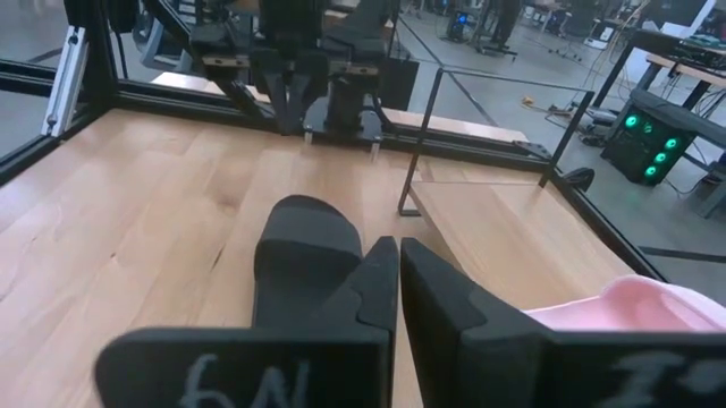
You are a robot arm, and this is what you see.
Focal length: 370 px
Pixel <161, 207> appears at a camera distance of 38.8 centimeters.
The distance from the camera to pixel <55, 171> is 40.3 centimeters.
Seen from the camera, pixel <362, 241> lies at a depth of 40.5 centimeters.
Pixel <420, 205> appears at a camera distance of 40.9 centimeters.
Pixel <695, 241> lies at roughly 218.5 centimeters from the camera.
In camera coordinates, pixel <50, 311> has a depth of 27.2 centimeters.
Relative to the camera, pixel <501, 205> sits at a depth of 44.2 centimeters.
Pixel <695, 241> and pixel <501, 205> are 254.1 centimeters apart.
